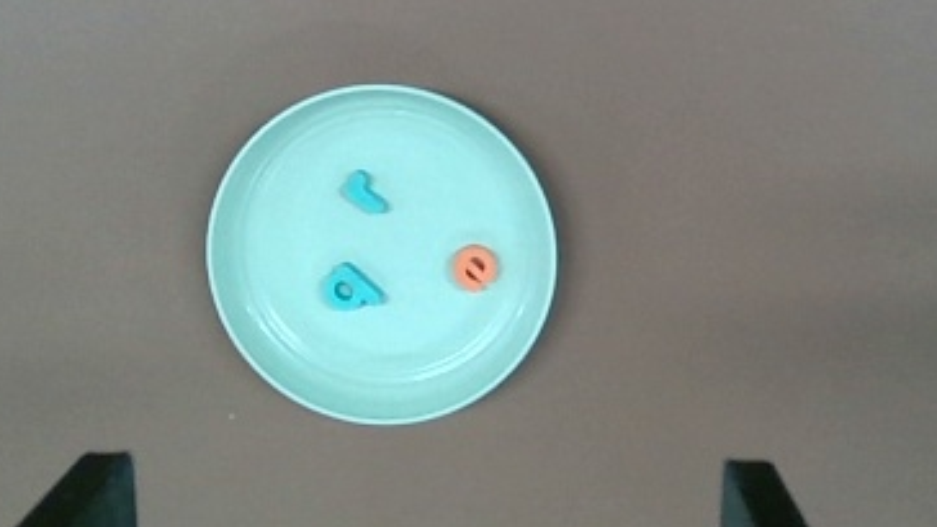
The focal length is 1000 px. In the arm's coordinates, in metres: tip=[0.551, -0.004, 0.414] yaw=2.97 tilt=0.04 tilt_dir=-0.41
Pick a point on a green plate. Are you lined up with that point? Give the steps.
Green plate: pixel (408, 358)
Spot straight below the gripper: (503, 151)
Offset right in the picture ≈ -0.059 m
Offset up in the picture ≈ -0.126 m
Picture right, in the arm's axes = (cos(yaw), sin(yaw)) = (cos(2.97), sin(2.97)) = (-0.985, 0.171)
Picture up, in the arm's axes = (-sin(yaw), cos(yaw)) = (-0.171, -0.985)
Move = offset right * picture right + offset up * picture up = -0.059 * (-0.985, 0.171) + (-0.126) * (-0.171, -0.985) = (0.080, 0.114) m
Target = tip + move = (0.551, -0.004) + (0.080, 0.114) = (0.631, 0.110) m
Length of the move = sqrt(0.080^2 + 0.114^2) = 0.139 m
Lined up (within 0.02 m)? 0.139 >= 0.02, so no
